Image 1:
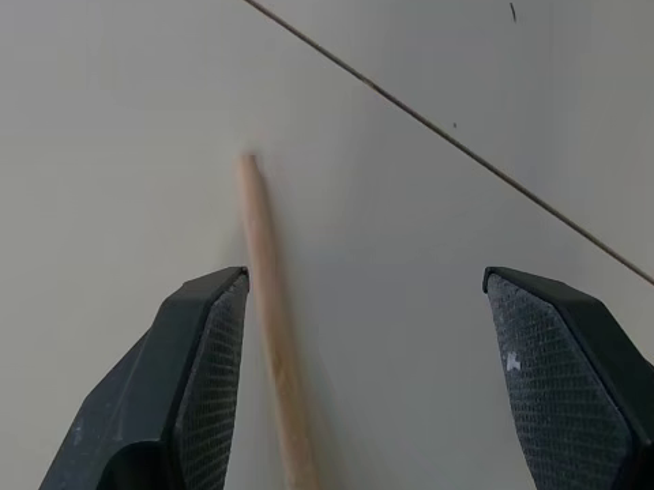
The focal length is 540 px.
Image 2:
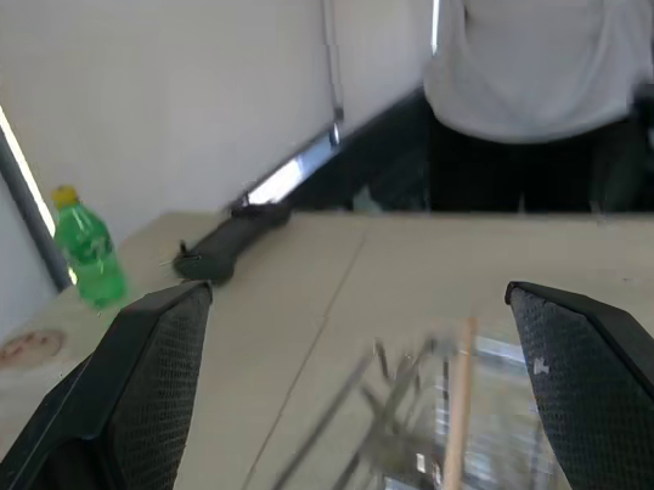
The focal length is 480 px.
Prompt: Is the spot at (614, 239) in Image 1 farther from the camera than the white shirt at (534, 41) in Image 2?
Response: No.

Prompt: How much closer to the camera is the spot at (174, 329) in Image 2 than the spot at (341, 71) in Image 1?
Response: 0.047 metres.

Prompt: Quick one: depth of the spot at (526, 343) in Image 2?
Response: 0.099 metres.

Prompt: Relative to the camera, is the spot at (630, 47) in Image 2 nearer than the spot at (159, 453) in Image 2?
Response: No.

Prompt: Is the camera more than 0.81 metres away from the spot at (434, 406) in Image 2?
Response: No.

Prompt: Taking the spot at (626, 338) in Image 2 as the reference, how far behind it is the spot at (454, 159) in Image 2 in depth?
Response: 0.856 metres.

